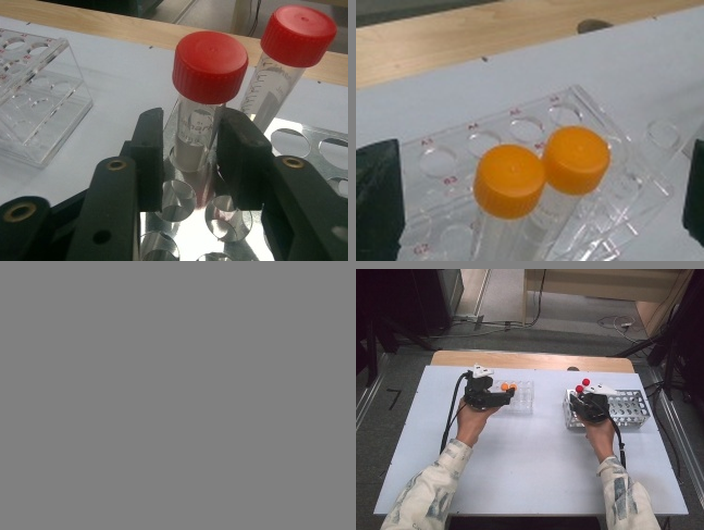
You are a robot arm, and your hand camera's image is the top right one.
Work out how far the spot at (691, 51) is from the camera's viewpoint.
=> 411 mm.
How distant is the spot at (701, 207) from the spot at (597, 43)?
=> 310 mm.
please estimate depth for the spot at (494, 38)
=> 404 mm.
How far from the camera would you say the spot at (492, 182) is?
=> 116 mm.
